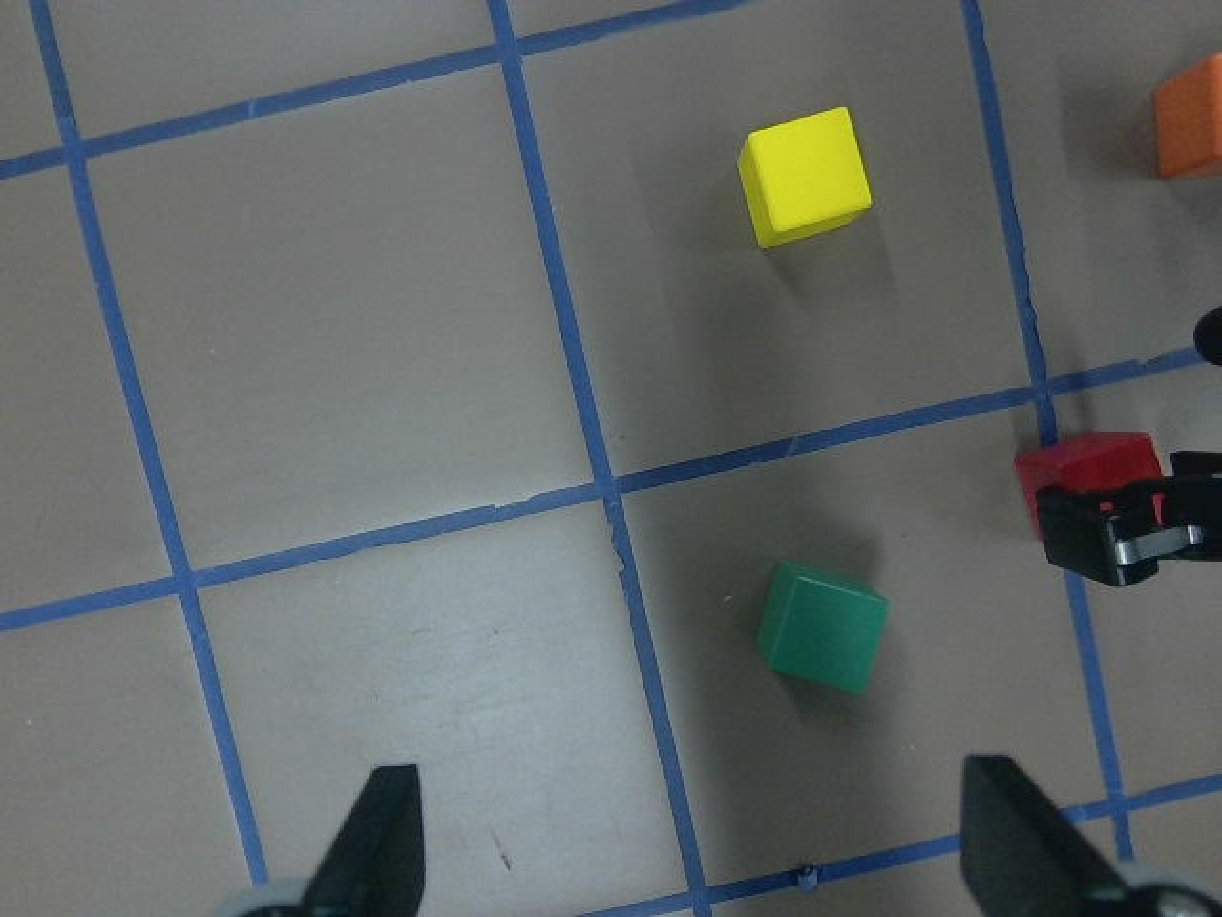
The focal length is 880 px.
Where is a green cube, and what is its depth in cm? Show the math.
Pixel: (821, 631)
Endpoints: (764, 611), (880, 643)
Apparent size = √((880 − 764)² + (643 − 611)²) = 120 px
Real size ≈ 6.0 cm
Depth = focal length × real size ÷ apparent size = 880 × 6.0 ÷ 120 = 44.0 cm
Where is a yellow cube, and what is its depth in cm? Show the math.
Pixel: (799, 167)
Endpoints: (746, 193), (861, 160)
Apparent size = √((861 − 746)² + (193 − 160)²) = 120 px
Real size ≈ 5.8 cm
Depth = focal length × real size ÷ apparent size = 880 × 5.8 ÷ 120 = 42.5 cm
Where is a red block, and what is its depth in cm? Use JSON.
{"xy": [1093, 459], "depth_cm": 43.4}
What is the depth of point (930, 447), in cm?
48.2
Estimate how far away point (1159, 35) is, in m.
0.466
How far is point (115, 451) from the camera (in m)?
0.482
